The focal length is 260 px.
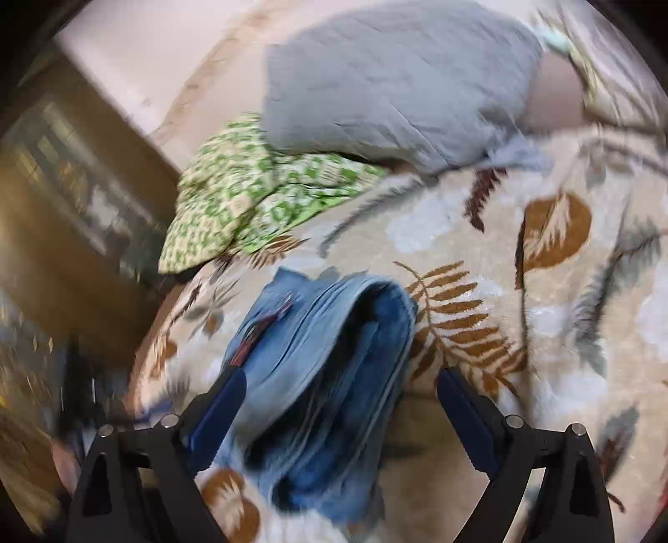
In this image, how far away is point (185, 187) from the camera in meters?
0.649

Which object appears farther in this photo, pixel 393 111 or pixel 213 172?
pixel 213 172

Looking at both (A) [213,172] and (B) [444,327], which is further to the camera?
(A) [213,172]

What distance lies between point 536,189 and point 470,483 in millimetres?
326

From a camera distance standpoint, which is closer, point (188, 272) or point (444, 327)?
point (444, 327)

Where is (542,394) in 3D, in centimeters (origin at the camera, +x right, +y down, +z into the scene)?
(12.3, 6.1, 10.8)

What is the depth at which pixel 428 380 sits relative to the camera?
0.636ft

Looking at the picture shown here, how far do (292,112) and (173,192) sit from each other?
3.135 ft

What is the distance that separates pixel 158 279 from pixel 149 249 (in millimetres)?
153

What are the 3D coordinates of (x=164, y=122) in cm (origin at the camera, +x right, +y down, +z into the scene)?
(-86.5, -85.4, 84.5)

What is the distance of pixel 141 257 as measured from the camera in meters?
0.926

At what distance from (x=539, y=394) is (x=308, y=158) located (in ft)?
1.733

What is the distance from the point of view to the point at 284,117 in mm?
439

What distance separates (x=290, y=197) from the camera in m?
0.483

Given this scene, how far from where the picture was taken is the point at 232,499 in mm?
193

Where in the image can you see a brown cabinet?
(63, 188)

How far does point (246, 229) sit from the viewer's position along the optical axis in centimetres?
53.4

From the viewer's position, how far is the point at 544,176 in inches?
9.19
